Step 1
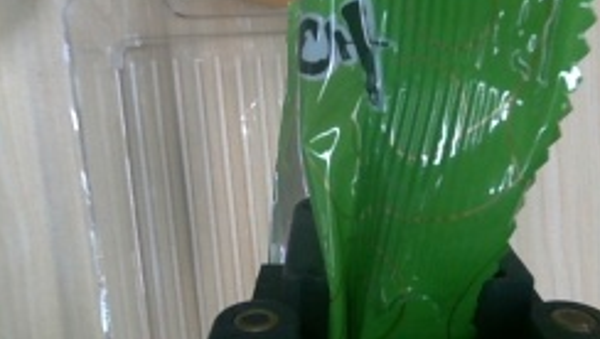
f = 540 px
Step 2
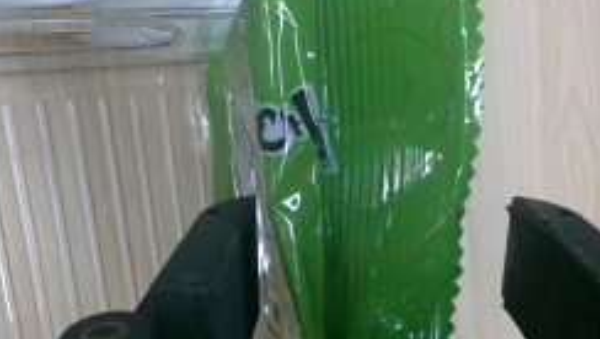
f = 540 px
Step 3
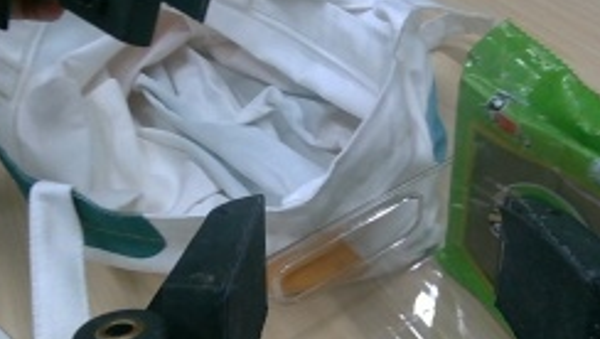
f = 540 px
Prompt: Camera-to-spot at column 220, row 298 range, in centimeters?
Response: 7.0 cm

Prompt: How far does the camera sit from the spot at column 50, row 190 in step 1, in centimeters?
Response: 27.0 cm

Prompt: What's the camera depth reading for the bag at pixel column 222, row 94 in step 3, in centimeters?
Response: 41.6 cm

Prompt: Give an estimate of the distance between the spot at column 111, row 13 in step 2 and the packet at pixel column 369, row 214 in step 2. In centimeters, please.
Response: 9.4 cm

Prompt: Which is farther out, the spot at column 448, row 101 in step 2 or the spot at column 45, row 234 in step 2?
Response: the spot at column 45, row 234 in step 2

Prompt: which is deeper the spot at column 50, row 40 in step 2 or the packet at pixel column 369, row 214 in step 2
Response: the spot at column 50, row 40 in step 2

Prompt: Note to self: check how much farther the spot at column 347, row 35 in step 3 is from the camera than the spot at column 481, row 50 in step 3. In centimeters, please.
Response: 13.8 cm

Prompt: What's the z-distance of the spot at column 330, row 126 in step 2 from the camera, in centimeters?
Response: 7.6 cm

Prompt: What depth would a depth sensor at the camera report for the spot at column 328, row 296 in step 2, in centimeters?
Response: 6.5 cm

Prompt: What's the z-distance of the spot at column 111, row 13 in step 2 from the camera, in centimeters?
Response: 13.6 cm

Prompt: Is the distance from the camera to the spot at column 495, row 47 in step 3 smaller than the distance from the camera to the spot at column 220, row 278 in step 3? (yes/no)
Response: no

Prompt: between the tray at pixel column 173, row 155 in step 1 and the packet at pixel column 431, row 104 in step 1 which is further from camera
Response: the tray

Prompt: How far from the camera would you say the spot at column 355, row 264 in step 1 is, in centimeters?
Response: 7.5 cm

